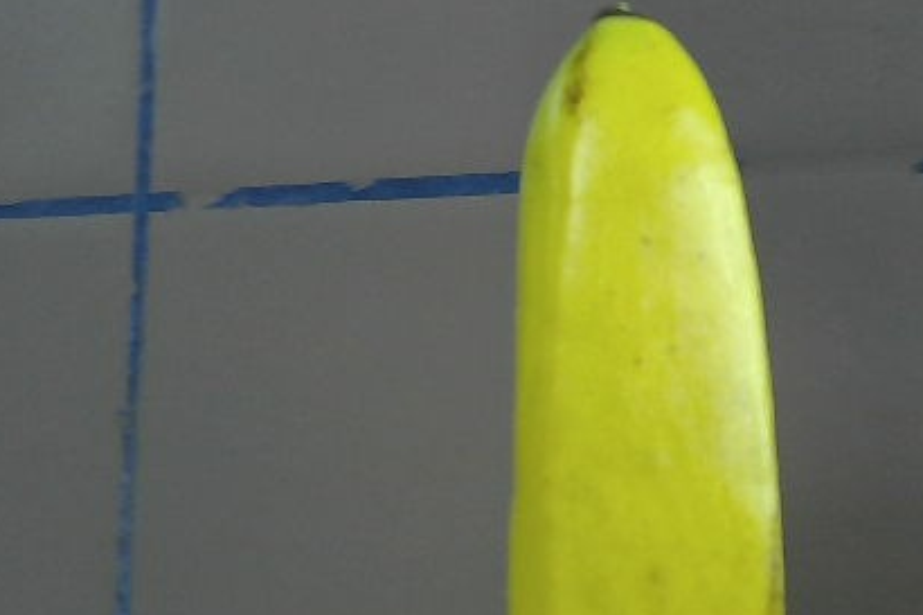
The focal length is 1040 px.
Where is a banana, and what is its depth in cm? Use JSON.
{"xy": [644, 586], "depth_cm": 11.8}
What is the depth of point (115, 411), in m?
0.541
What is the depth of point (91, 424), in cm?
54.7
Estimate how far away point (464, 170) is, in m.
0.471
